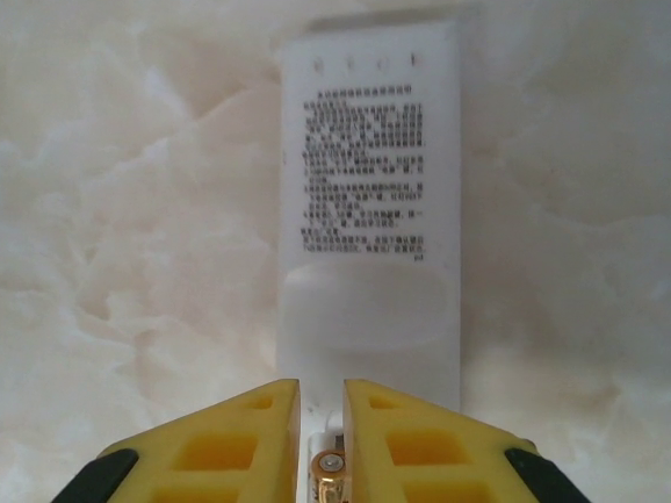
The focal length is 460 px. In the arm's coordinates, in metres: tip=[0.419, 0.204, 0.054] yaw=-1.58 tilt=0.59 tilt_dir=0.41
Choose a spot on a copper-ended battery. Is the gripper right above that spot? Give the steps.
Copper-ended battery: pixel (327, 471)
Spot straight below the gripper: (344, 377)
Offset right in the image ≈ -0.003 m
Offset up in the image ≈ -0.021 m
Image right, in the arm's axes = (cos(yaw), sin(yaw)) = (cos(-1.58), sin(-1.58)) = (-0.009, -1.000)
Image up, in the arm's axes = (-sin(yaw), cos(yaw)) = (1.000, -0.009)
Move = offset right × image right + offset up × image up = -0.003 × (-0.009, -1.000) + (-0.021) × (1.000, -0.009) = (-0.021, 0.003) m
Target = tip + move = (0.419, 0.204) + (-0.021, 0.003) = (0.398, 0.207) m
Length of the move = √((-0.021)² + 0.003²) = 0.021 m
Lined up (within 0.02 m)? 0.021 ≥ 0.02, so no
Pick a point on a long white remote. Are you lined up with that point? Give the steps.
Long white remote: pixel (369, 277)
Spot straight below the gripper: (344, 377)
Offset right in the image ≈ 0.007 m
Offset up in the image ≈ 0.024 m
Image right, in the arm's axes = (cos(yaw), sin(yaw)) = (cos(-1.58), sin(-1.58)) = (-0.009, -1.000)
Image up, in the arm's axes = (-sin(yaw), cos(yaw)) = (1.000, -0.009)
Move = offset right × image right + offset up × image up = 0.007 × (-0.009, -1.000) + 0.024 × (1.000, -0.009) = (0.024, -0.007) m
Target = tip + move = (0.419, 0.204) + (0.024, -0.007) = (0.443, 0.197) m
Length of the move = √(0.024² + (-0.007)²) = 0.025 m
Lined up (within 0.02 m)? 0.025 ≥ 0.02, so no
